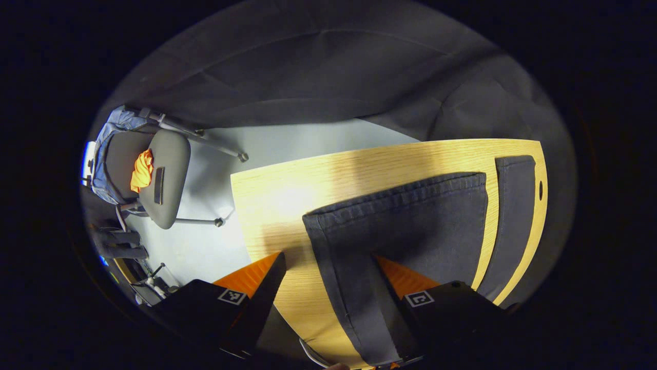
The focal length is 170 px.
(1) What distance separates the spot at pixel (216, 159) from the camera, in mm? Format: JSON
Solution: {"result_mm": 996}
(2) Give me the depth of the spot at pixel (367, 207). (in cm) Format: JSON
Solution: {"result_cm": 12.7}
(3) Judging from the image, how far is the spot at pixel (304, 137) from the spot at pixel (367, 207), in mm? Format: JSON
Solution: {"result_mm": 931}
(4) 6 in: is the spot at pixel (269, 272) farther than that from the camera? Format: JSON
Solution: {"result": false}
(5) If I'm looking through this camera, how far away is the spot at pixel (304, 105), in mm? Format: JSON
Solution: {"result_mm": 662}
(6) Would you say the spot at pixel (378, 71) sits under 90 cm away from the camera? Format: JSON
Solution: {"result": true}
